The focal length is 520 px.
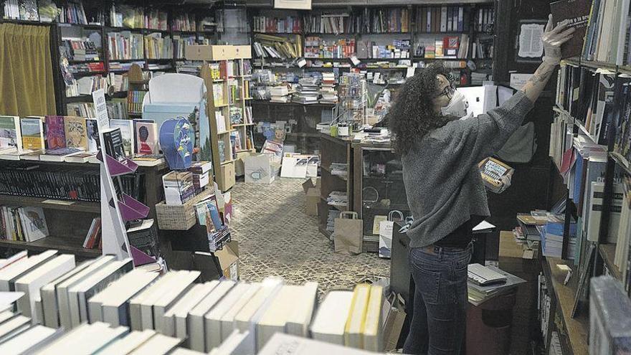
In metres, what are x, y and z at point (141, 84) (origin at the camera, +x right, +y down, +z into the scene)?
(-2.12, -1.13, 6.36)

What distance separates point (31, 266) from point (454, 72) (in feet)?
27.0

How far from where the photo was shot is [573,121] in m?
2.58

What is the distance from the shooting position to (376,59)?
9.00m

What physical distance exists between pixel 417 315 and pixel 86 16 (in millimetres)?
6140

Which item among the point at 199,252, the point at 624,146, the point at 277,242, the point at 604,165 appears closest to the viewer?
the point at 624,146

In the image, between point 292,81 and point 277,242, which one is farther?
point 292,81

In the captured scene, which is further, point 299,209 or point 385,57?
point 385,57

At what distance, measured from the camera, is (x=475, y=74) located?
329 inches

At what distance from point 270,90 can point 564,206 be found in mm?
6243

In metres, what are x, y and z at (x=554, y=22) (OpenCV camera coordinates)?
(1.04, -0.68, 2.28)

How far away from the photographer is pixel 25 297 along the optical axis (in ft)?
3.86

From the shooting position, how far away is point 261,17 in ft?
30.2

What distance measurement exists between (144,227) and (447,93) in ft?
6.92

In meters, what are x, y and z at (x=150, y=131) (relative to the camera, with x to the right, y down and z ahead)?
(-1.13, -0.31, 3.58)

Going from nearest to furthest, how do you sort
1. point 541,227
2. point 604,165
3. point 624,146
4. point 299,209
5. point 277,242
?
point 624,146 → point 604,165 → point 541,227 → point 277,242 → point 299,209

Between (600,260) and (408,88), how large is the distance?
101cm

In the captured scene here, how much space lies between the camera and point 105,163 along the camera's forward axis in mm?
3090

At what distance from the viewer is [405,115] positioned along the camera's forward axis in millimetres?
2180

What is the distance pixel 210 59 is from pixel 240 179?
194 cm

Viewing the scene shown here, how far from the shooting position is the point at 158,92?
4.41 meters

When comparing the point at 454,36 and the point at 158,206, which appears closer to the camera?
the point at 158,206

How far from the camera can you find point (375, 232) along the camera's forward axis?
5000 millimetres
